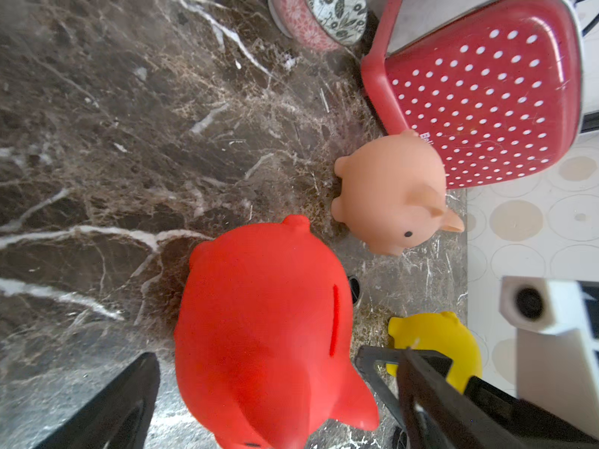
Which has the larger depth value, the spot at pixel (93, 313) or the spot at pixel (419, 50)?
The spot at pixel (419, 50)
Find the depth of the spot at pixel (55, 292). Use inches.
4.8 inches
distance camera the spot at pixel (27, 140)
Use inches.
4.6 inches
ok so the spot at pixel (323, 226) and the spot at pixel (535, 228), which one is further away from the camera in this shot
The spot at pixel (535, 228)
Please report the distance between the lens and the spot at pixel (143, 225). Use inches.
6.1 inches
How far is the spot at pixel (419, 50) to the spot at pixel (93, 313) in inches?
15.0 inches
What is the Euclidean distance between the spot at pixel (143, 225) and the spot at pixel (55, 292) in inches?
2.2 inches
